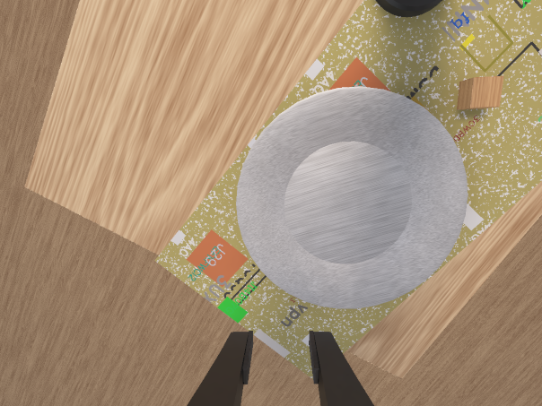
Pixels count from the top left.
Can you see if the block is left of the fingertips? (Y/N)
N
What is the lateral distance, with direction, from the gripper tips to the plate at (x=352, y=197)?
8.5 centimeters right
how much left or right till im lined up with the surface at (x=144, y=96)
15.8 centimeters left
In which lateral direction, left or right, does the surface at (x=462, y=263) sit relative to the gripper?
right
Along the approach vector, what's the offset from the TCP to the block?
21.8 centimeters
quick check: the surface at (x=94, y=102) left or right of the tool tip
left
